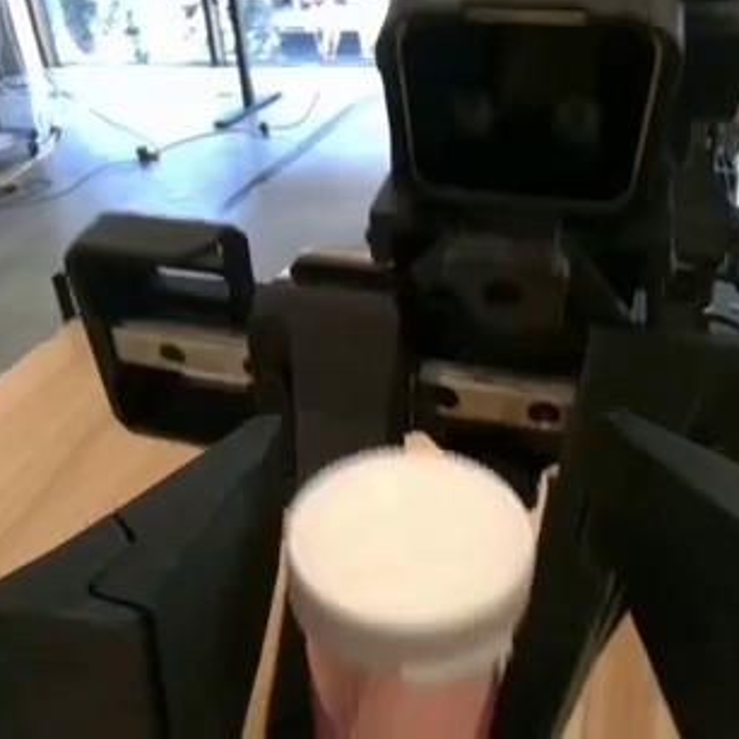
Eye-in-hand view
Before I do anything, I need to know how wide the white cap @ (410, 545) is. 2.5 cm
